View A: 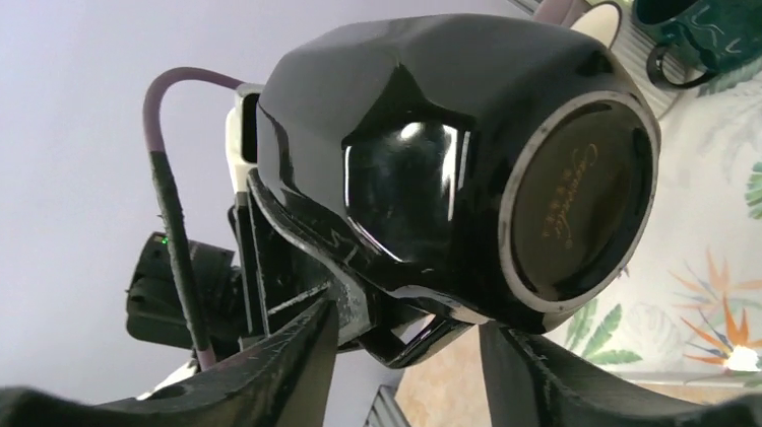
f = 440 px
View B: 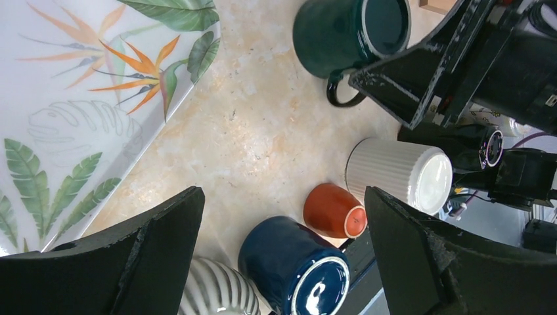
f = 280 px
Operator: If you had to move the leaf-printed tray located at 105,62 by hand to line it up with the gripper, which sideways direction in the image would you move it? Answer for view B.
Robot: Right
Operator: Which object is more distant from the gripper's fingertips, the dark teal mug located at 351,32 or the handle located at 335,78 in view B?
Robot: The handle
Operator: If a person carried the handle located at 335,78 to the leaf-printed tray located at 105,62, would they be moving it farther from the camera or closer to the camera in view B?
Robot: Closer
